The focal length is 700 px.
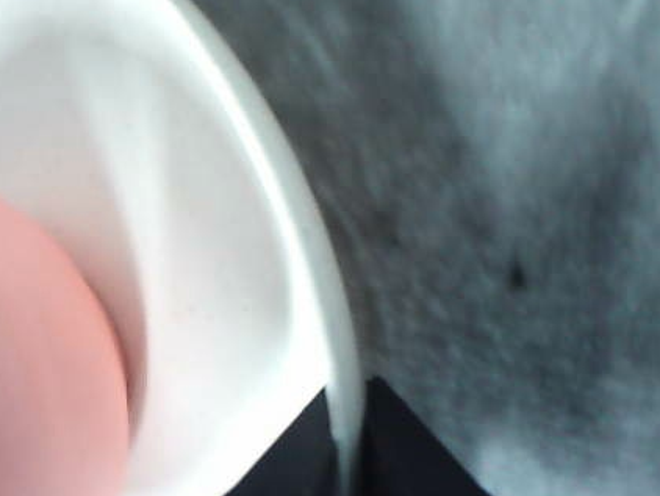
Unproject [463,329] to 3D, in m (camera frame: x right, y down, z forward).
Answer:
(0.023, 0.014, 0.121)

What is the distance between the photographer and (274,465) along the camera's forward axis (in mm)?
92

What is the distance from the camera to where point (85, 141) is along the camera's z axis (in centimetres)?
15.2

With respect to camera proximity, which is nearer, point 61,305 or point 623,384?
point 623,384

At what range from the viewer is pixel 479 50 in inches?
4.38

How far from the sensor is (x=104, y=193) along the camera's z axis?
0.498 ft

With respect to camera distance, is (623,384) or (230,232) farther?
(230,232)

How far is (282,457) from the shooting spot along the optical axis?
9.4 cm

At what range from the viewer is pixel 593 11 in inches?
3.96

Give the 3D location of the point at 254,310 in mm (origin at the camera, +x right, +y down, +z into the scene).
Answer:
(-14, 12, 133)

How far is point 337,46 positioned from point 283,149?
0.03 meters

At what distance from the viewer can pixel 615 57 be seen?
0.328 ft

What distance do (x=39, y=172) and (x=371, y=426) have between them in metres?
0.10

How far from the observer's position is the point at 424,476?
0.288ft

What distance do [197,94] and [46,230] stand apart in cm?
5.5

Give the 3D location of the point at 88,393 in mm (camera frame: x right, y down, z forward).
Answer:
(-44, 27, 131)

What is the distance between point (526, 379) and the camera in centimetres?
11.7

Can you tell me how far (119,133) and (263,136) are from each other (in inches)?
1.99

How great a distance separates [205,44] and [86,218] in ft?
0.20

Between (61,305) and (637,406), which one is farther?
(61,305)

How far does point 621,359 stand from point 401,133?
0.167ft
